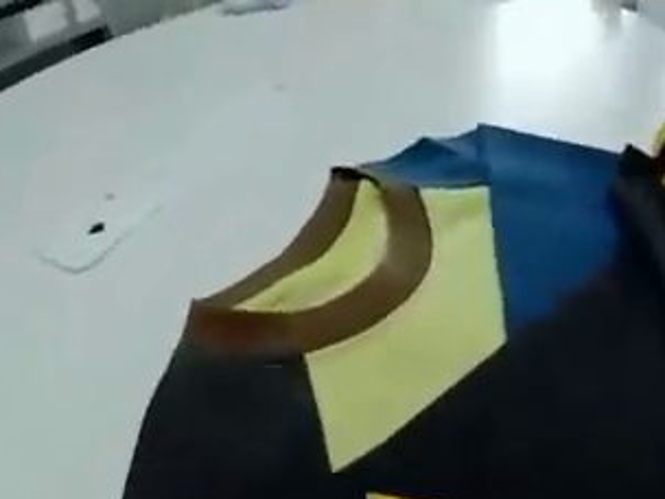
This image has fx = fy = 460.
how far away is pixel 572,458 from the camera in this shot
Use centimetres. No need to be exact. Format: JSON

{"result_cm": 12}

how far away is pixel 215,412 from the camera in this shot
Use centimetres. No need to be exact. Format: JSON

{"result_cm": 15}

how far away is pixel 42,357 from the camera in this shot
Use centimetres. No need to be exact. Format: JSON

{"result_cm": 17}

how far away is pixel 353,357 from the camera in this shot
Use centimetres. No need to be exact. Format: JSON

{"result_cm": 16}

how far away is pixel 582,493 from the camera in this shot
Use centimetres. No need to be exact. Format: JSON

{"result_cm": 11}

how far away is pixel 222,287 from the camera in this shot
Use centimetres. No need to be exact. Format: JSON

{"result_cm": 19}

